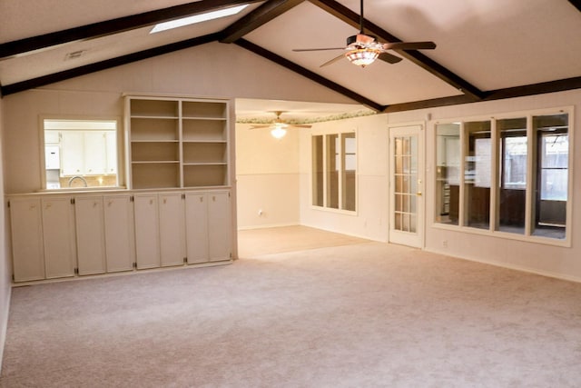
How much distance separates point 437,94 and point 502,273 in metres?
2.73

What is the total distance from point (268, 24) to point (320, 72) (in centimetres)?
150

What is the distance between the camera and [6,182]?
18.4 feet

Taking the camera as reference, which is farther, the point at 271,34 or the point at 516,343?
the point at 271,34

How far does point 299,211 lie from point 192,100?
16.4 feet

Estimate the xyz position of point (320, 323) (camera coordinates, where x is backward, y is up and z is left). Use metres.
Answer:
(-4.16, -1.17, -0.27)

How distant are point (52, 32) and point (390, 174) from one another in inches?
227

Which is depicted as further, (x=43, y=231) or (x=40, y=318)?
(x=43, y=231)

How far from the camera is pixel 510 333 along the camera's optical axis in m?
3.88

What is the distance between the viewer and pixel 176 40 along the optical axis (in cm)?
609

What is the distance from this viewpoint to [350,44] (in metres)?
4.04

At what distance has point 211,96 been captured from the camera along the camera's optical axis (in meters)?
6.46

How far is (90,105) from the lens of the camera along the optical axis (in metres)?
5.98

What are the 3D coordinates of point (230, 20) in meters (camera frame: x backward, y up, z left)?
(-5.79, 2.18, 0.76)

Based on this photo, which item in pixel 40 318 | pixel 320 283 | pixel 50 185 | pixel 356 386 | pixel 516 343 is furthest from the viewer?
pixel 50 185

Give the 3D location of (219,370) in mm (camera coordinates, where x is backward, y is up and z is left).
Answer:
(-3242, -1242, 502)

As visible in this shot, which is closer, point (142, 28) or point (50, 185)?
point (142, 28)

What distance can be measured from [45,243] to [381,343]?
4238 millimetres

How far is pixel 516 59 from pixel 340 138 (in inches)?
176

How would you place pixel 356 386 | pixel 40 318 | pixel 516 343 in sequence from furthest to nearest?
pixel 40 318, pixel 516 343, pixel 356 386

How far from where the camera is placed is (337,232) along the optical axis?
31.2 feet

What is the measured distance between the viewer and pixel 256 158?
10266mm

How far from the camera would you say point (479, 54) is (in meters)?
5.35
